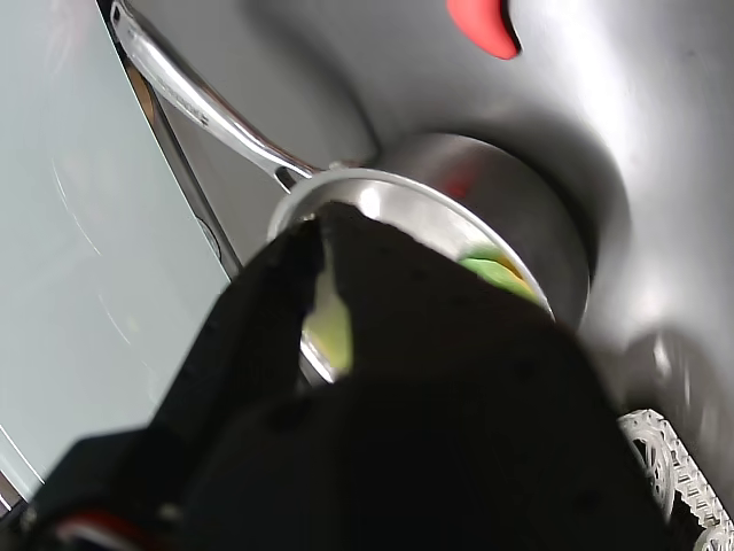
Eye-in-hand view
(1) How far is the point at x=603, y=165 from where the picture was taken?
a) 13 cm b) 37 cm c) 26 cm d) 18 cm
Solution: c
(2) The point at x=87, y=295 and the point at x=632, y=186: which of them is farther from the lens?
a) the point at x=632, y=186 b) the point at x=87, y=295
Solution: b
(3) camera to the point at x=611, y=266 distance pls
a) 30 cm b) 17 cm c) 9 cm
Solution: a
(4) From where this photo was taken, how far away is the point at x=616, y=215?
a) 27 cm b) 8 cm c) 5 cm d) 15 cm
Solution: a
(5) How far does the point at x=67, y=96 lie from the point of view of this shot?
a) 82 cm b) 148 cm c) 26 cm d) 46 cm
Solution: d
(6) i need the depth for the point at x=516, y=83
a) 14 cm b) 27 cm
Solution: b
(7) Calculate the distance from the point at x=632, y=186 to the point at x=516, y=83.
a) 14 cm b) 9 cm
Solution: b
